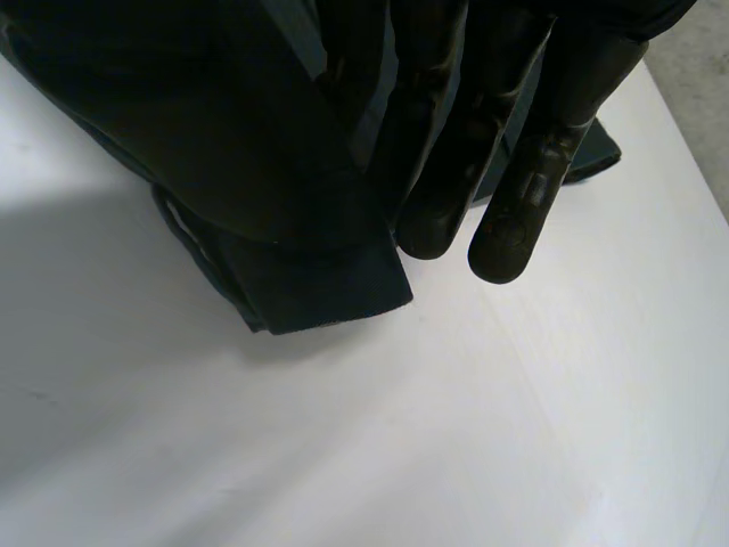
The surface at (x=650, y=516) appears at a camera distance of 12 inches.
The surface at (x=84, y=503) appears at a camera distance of 5 inches.
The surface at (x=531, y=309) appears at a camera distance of 11 inches.
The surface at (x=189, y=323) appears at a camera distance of 6 inches.
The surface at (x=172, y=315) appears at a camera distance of 6 inches.
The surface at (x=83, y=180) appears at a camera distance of 6 inches.
